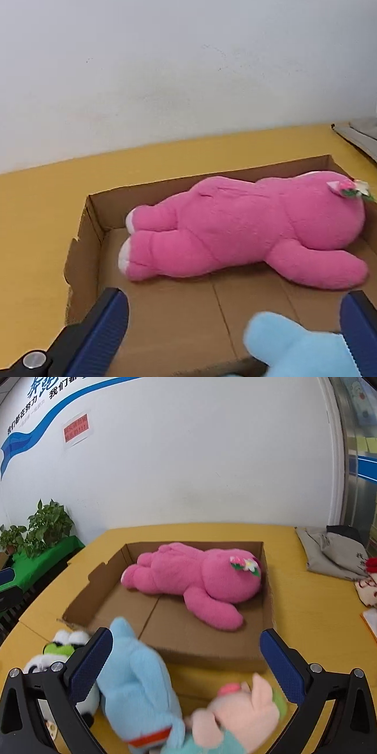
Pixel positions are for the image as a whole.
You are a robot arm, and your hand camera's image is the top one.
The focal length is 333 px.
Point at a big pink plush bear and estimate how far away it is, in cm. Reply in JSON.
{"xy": [247, 228], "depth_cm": 42.3}
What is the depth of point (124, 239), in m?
0.526
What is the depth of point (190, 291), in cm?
43.1
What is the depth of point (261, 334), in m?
0.259
